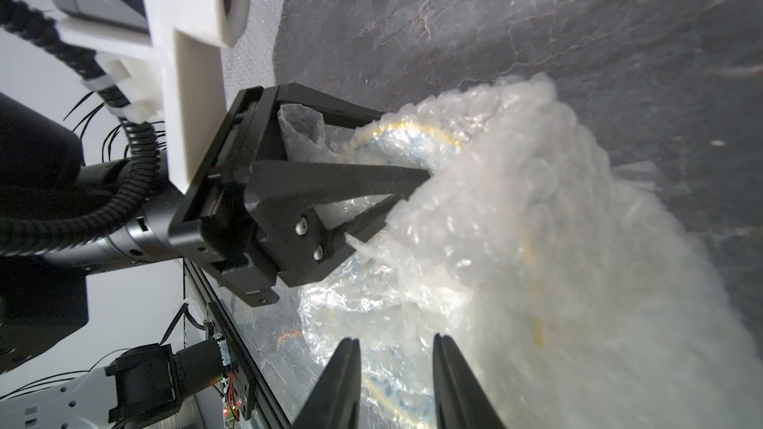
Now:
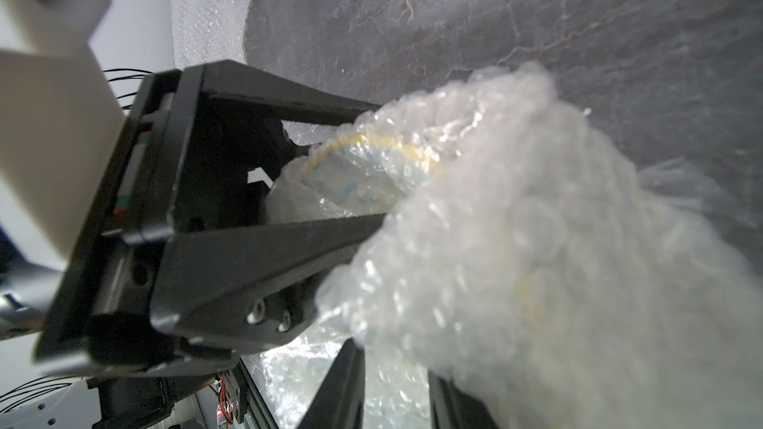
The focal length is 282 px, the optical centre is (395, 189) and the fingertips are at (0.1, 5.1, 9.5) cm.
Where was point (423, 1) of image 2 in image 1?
[439, 25]
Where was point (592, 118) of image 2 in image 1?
[577, 113]
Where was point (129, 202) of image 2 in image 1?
[225, 161]
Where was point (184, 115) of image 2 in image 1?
[263, 114]
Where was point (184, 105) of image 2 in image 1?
[263, 109]
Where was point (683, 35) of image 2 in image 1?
[636, 55]
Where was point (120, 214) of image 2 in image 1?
[219, 167]
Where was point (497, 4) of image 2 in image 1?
[499, 29]
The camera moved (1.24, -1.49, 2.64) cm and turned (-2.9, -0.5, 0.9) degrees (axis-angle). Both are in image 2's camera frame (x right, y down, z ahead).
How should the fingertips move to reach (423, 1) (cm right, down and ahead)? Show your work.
Match in image 1: (439, 25)
Lens distortion: small
With the camera's turn undone = (439, 25) rotated by (2.9, 0.5, -0.9) degrees = (440, 4)
Disparity in x = 440 - 423 = 17 px
Pixels from centre = 440 - 395 = 45 px
Depth = (focal length × move right - pixels from centre × move ahead) / disparity = (282 × 1.24 - 45 × 2.64) / 17 = (349.68 - 118.8) / 17 = 230.88 / 17 = 13.6 cm
Right of the camera ≈ 1.3 cm
Down from the camera ≈ -8.5 cm
From the fingertips = (right, down, depth) - fingertips = (1.3, -8.5, 13.6) - (0.1, 5.1, 9.5) = (1.2, -13.6, 4.1) cm
Between the fingers? no
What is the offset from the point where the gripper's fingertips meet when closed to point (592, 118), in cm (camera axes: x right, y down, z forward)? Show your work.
Match in image 1: (577, 113)
Lens distortion: small, but non-square pixels can throw off triangulation
Estimated depth ≈ 9.4 cm
Right of the camera ≈ 6.6 cm
Down from the camera ≈ -2.2 cm
From the fingertips = (right, down, depth) - fingertips = (6.6, -2.2, 9.4) - (0.1, 5.1, 9.5) = (6.5, -7.3, -0.1) cm
Between the fingers? no
